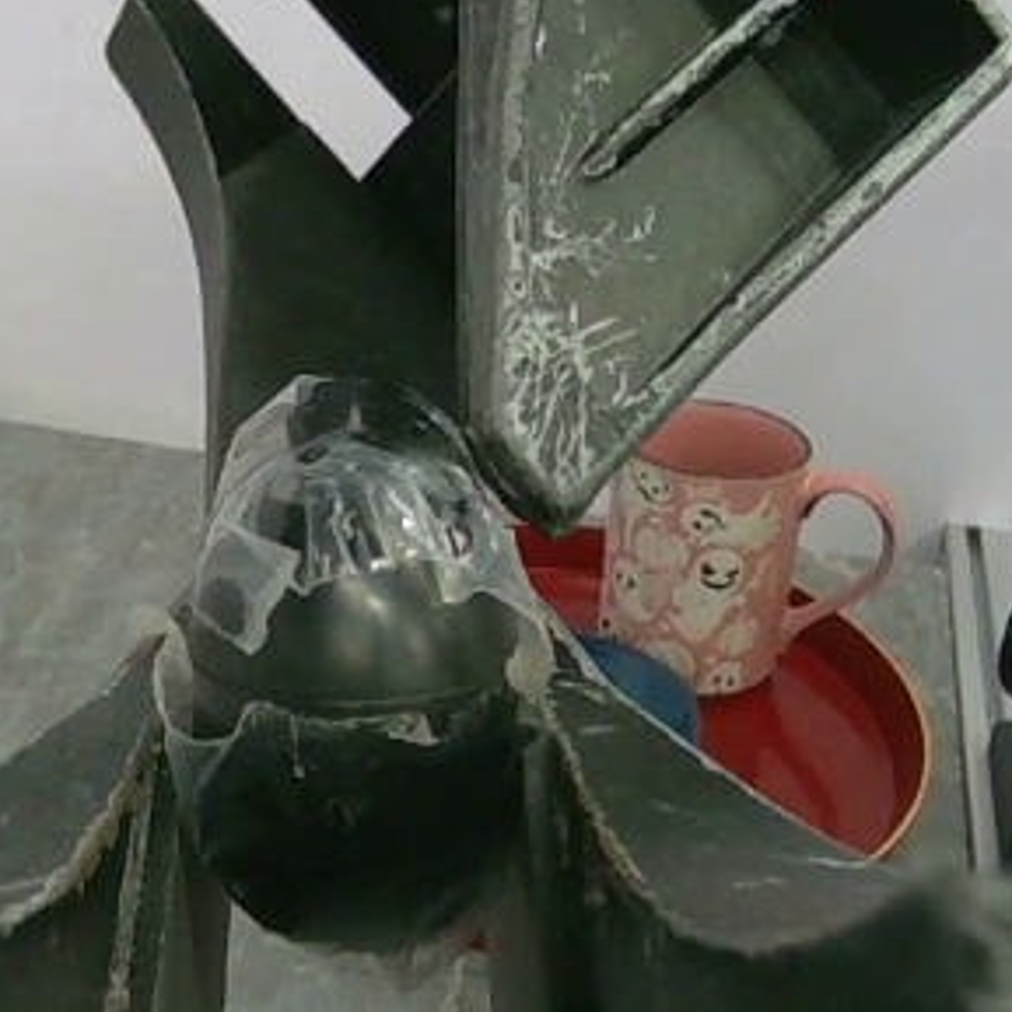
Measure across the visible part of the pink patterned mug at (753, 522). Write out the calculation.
Physical span ≈ 11.7 cm
Opposite edges: (659, 660), (808, 444)
Span in pixels = √((808 - 659)² + (660 - 444)²) = 262 px
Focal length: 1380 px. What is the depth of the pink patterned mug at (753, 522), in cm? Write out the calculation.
Distance = focal length · physical span / span in pixels = 1380 · 11.7 / 262 = 61.6 cm
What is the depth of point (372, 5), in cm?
23.1
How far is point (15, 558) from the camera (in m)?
0.758
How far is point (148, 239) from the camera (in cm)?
88.9
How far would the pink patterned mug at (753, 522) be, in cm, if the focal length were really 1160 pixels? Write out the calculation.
Distance = focal length · physical span / span in pixels = 1160 · 11.7 / 262 = 51.8 cm
